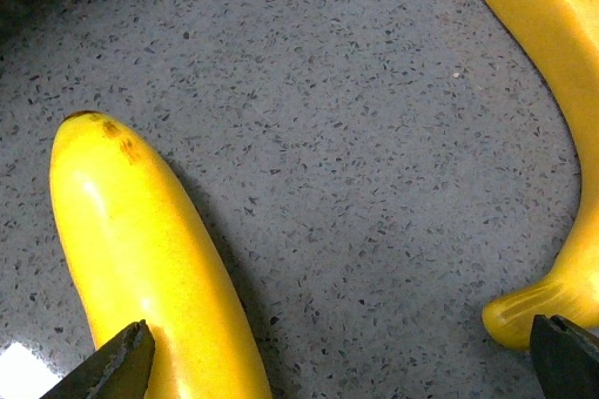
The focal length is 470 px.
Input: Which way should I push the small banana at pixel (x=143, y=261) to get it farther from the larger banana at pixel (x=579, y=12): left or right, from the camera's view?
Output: left
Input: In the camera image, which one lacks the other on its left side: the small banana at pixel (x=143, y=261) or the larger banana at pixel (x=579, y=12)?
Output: the small banana
